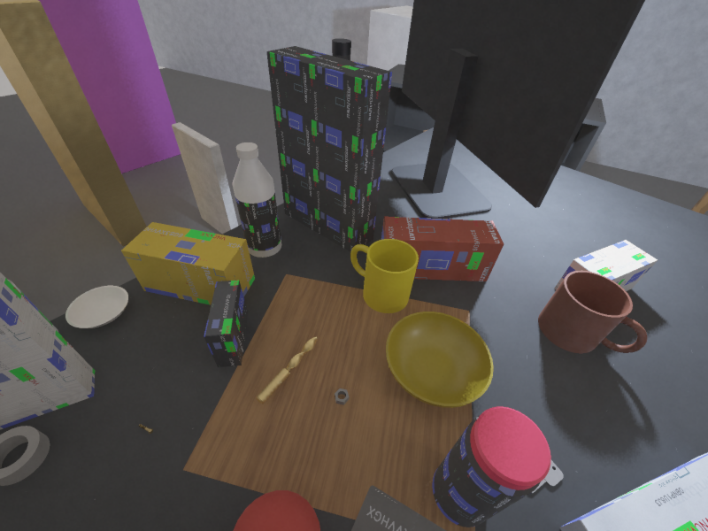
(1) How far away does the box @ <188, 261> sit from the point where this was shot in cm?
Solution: approx. 46.4 cm
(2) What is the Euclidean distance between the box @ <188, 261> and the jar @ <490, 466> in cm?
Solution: approx. 42.1 cm
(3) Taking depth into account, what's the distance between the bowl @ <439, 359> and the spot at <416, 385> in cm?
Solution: approx. 5.3 cm
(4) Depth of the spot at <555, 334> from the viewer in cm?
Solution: approx. 49.0 cm
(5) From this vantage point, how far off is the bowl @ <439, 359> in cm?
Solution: approx. 46.6 cm
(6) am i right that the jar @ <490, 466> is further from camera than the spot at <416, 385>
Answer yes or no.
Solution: no
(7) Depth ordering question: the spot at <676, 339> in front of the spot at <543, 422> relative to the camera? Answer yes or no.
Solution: no
